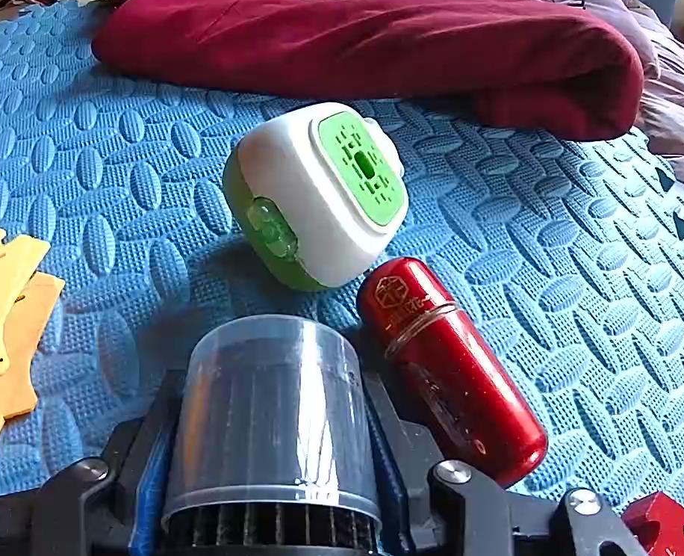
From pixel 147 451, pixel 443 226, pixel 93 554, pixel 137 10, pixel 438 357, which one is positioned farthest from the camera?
pixel 137 10

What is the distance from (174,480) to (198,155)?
5.78 inches

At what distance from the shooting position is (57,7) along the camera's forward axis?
31.2 cm

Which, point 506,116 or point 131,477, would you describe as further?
point 506,116

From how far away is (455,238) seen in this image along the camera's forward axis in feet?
0.590

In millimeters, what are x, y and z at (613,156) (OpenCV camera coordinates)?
(177, -74, 250)

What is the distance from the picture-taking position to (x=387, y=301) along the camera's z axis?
0.425ft

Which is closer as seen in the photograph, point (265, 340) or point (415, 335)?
point (265, 340)

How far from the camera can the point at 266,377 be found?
9.2cm

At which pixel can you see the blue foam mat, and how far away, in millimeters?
(132, 189), 171 millimeters

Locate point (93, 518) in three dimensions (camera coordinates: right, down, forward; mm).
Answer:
(-42, 44, 65)

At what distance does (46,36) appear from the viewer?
0.873 ft

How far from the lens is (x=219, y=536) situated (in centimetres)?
7.0

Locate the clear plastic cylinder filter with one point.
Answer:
(274,413)

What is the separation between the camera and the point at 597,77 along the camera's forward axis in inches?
7.47

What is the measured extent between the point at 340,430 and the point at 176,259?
3.68 inches

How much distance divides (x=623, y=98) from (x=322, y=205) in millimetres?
185

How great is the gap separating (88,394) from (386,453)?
8.7 centimetres

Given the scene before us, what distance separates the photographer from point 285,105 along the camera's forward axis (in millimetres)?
221
